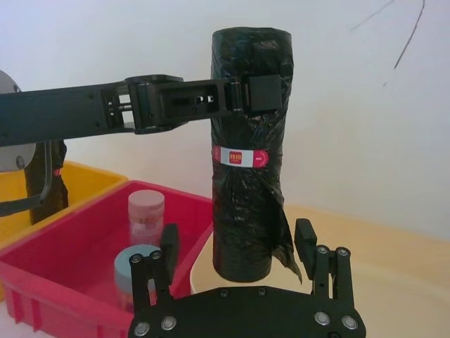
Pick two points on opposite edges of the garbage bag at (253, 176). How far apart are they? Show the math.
Actual size ≈ 15.1 cm
Opposite edges: (248, 28), (257, 280)
Size in pixels = √((257 − 248)² + (280 − 28)²) = 252 px
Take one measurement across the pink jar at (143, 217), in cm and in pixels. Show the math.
Actual size ≈ 4.5 cm
Opposite edges: (129, 217), (163, 217)
Size in pixels = 163 − 129 = 34 px
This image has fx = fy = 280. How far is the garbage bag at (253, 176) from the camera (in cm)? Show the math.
Distance from the camera = focal length × actual size / size in pixels = 280 × 15.1 / 252 = 16.8 cm
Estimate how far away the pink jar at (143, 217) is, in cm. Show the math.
Distance from the camera = focal length × actual size / size in pixels = 280 × 4.5 / 34 = 37.1 cm
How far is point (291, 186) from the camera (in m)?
0.50
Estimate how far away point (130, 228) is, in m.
0.38
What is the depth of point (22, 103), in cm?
11.2
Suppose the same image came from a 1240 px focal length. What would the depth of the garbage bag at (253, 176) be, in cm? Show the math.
Distance from the camera = focal length × actual size / size in pixels = 1240 × 15.1 / 252 = 74.3 cm
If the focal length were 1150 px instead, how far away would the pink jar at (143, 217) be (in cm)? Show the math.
Distance from the camera = focal length × actual size / size in pixels = 1150 × 4.5 / 34 = 152.2 cm
